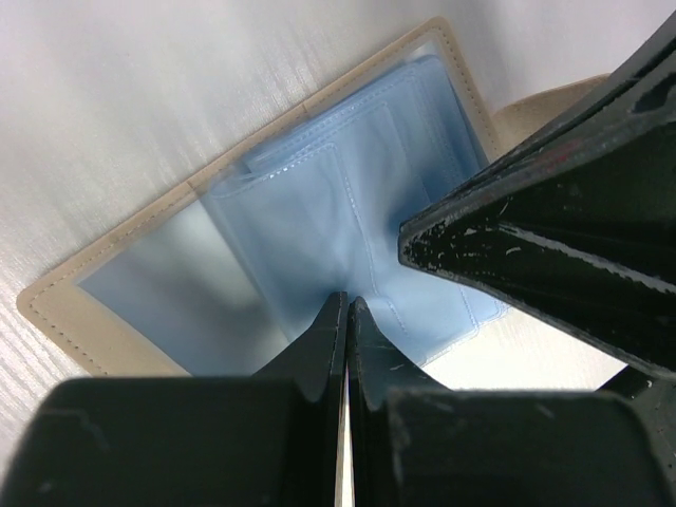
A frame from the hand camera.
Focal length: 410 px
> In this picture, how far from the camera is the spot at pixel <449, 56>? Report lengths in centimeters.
About 14.8 cm.
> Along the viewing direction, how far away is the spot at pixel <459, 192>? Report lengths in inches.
About 4.7 in.
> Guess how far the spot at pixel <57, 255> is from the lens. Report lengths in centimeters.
About 12.0 cm.
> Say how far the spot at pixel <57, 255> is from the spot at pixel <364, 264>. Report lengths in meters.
About 0.096 m.
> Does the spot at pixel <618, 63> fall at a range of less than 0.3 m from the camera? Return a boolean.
True
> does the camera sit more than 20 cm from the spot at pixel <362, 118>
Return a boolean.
False
